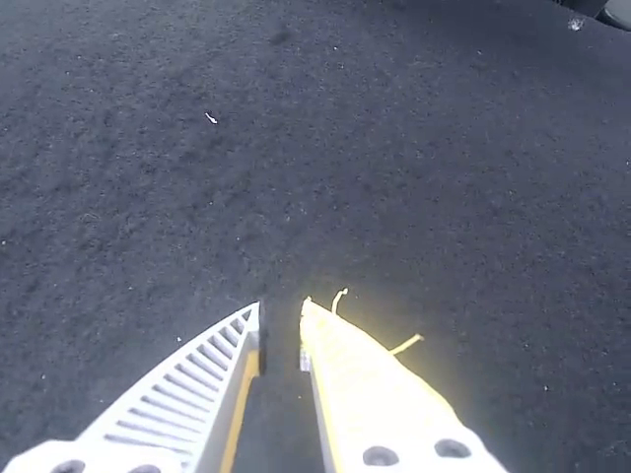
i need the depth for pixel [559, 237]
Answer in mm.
around 206 mm

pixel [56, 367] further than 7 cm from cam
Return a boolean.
true

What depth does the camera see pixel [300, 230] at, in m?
around 0.19 m

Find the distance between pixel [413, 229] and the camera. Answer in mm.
around 198 mm

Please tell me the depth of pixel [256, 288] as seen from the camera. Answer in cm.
around 18 cm

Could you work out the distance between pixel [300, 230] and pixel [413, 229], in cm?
around 5 cm

